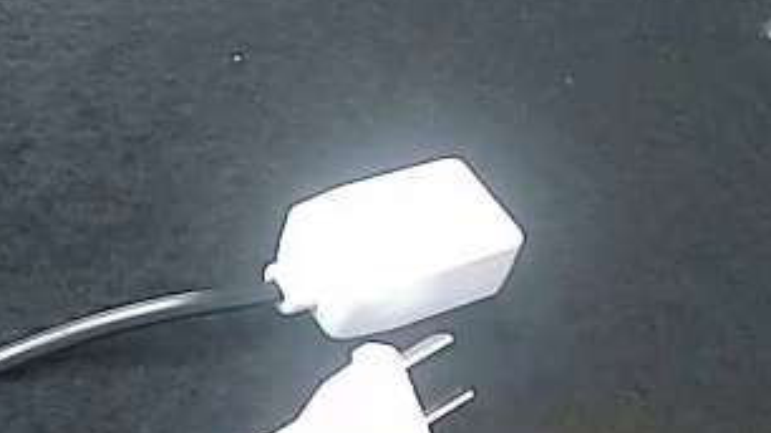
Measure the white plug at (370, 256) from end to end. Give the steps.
Actual span: about 5.3 cm
Edge pixels: (279, 287), (504, 212)
Span in the image = sqrt((504 - 279)^2 + (287 - 212)^2) = 237 px
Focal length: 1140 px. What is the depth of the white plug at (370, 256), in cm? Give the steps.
Distance = focal length * actual span / span in the image = 1140 * 5.3 / 237 = 25.5 cm
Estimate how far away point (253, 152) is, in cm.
26.8
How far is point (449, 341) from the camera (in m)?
0.251
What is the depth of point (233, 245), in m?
0.249
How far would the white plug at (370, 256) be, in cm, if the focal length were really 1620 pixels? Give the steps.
Distance = focal length * actual span / span in the image = 1620 * 5.3 / 237 = 36.2 cm
